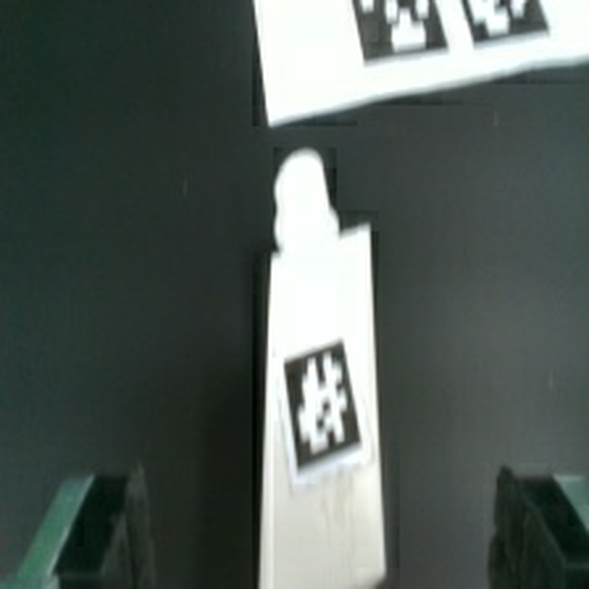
### which is nearer, the peg seen at (306, 190) or point (527, 130)
[1] the peg seen at (306, 190)
[2] point (527, 130)
1

### which is nearer, point (416, 224) or point (251, 24)
[1] point (416, 224)
[2] point (251, 24)
1

### which is nearer, point (419, 216) or point (195, 385)
[1] point (195, 385)
[2] point (419, 216)
1

### Is point (550, 85) less than 18 inches out from the lens?
[1] No
[2] Yes
2

### Report the depth value at point (67, 174).
[1] 14.5 inches
[2] 7.3 inches
2

